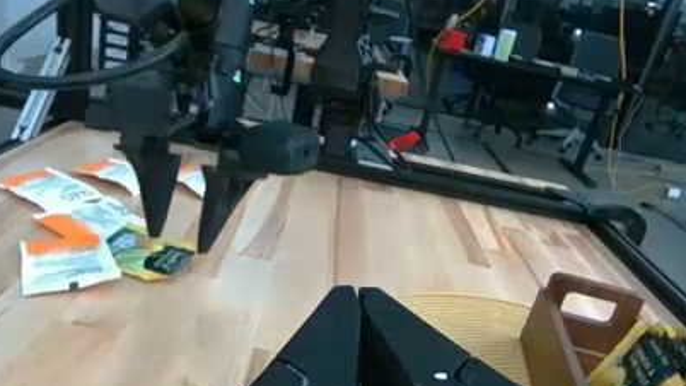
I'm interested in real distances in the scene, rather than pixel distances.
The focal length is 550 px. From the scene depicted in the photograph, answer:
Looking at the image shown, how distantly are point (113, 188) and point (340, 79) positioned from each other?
0.30m

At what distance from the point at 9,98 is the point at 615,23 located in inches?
152.28

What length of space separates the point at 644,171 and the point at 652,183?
105mm

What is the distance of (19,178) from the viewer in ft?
1.74

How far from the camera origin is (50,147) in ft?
2.08

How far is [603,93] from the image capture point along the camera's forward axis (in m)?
3.74

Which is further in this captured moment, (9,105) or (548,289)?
(9,105)

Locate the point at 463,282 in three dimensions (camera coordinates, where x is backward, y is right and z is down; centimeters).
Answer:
(-54.0, 11.6, 8.7)

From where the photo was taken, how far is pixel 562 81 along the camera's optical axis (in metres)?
3.67

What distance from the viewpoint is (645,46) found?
3786 millimetres

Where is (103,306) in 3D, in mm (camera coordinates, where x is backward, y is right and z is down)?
(-379, -170, 80)

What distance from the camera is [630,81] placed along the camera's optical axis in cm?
382.6

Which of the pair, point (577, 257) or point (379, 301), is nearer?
point (379, 301)

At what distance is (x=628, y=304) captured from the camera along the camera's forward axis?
43.1cm

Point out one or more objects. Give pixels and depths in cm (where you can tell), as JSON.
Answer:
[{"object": "tray", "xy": [584, 337]}, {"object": "packets", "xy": [87, 226], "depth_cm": 47.3}]

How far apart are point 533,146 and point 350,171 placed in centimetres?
365.3

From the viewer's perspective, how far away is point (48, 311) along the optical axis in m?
0.36

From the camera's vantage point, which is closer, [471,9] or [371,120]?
[371,120]
